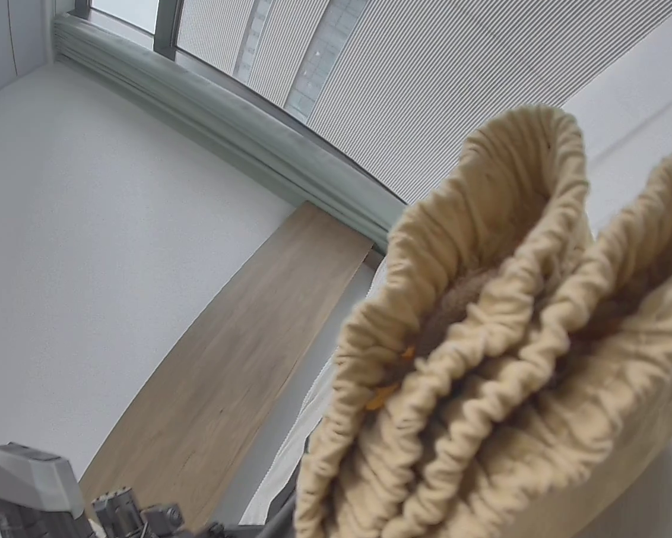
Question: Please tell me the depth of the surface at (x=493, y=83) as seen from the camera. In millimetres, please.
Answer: About 932 millimetres from the camera.

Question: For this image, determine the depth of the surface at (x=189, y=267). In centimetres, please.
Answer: Roughly 117.3 centimetres.

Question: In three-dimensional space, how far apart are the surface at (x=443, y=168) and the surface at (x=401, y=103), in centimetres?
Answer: Roughly 31.0 centimetres.

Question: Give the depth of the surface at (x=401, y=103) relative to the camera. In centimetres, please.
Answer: Depth: 115.0 centimetres.

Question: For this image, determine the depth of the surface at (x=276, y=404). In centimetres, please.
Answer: The depth is 95.9 centimetres.

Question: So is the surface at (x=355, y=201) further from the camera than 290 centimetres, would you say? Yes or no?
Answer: No

